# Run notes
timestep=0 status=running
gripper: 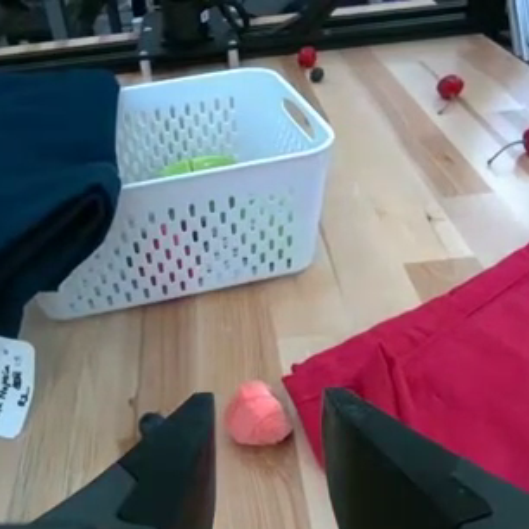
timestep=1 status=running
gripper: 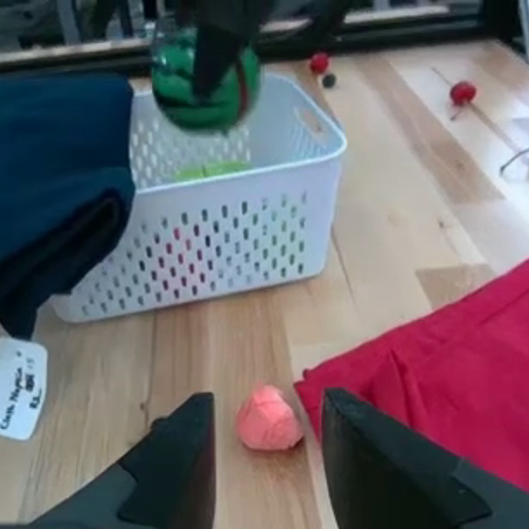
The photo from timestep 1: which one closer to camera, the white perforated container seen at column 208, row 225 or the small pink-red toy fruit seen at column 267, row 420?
The small pink-red toy fruit is the nearer one.
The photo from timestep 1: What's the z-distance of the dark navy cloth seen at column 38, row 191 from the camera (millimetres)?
280 millimetres from the camera.
